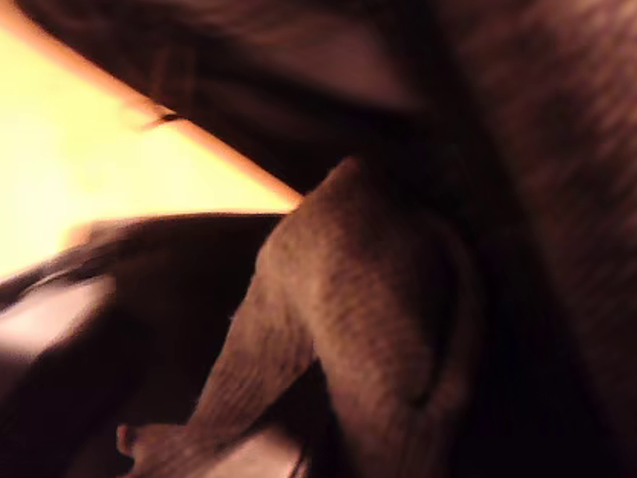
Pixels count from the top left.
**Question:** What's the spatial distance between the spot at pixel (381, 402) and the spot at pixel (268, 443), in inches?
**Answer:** 0.6 inches

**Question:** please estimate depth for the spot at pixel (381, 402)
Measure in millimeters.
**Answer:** 91 millimeters

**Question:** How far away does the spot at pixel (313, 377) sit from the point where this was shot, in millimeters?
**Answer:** 111 millimeters

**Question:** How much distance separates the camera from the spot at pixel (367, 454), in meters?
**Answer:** 0.091 meters

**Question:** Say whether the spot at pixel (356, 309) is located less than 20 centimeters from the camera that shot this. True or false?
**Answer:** true

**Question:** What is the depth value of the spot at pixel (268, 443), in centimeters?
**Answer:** 9.3 centimeters

